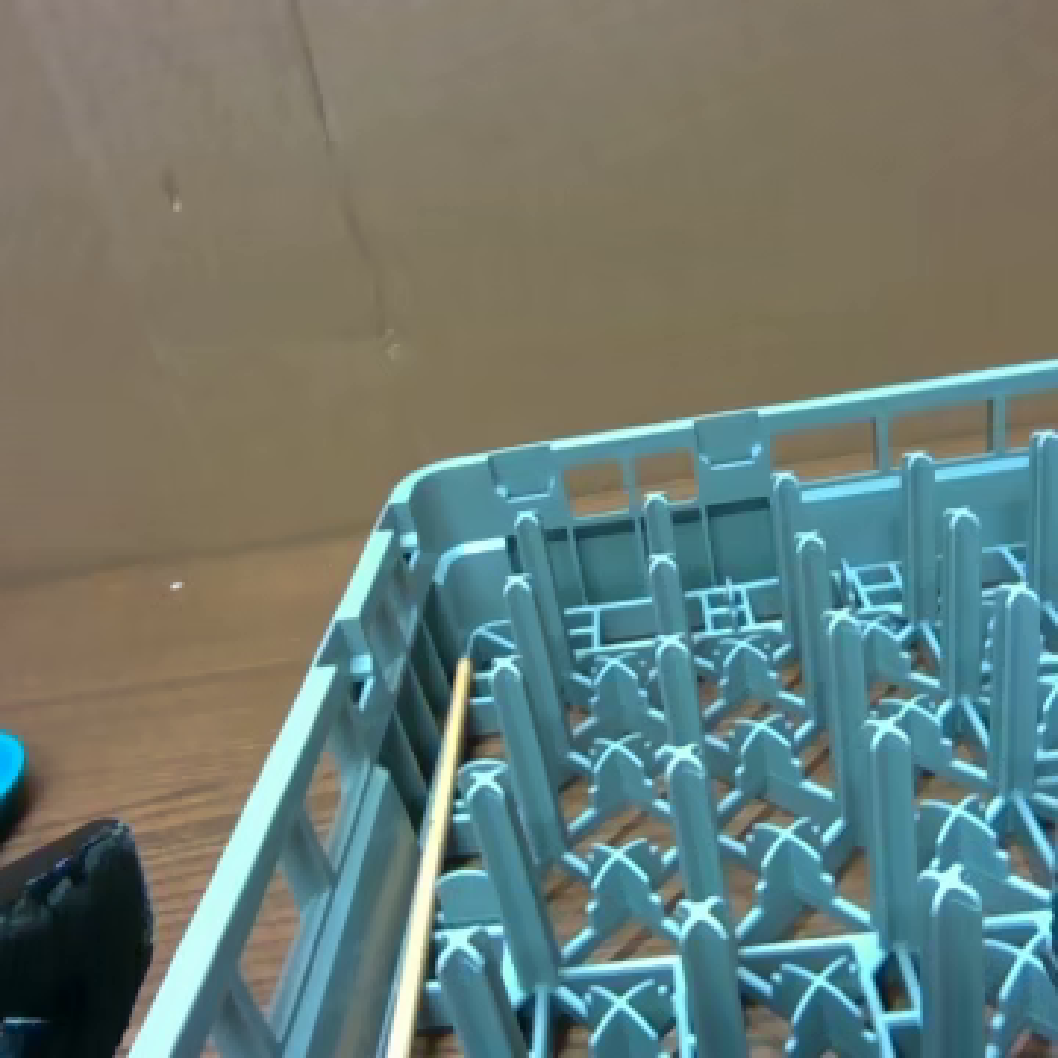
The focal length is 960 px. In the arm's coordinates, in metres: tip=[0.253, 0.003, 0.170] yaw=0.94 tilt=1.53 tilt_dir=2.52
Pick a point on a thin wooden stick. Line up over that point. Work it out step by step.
Thin wooden stick: pixel (418, 930)
Going straight down, the gripper lands: below the picture
Error right in the picture ~ -0.086 m
Error up in the picture ~ 0.138 m
Picture right, in the arm's axes = (cos(yaw), sin(yaw)) = (cos(0.94), sin(0.94)) = (0.590, 0.808)
Picture up, in the arm's axes = (-sin(yaw), cos(yaw)) = (-0.808, 0.590)
Move = error right * picture right + error up * picture up = -0.086 * (0.590, 0.808) + 0.138 * (-0.808, 0.590) = (-0.162, 0.012) m
Target = tip + move = (0.253, 0.003) + (-0.162, 0.012) = (0.091, 0.015) m
Length of the move = sqrt((-0.162)**2 + 0.012**2) = 0.162 m
Lined up before the move (within 0.02 m)? 0.162 >= 0.02, so no
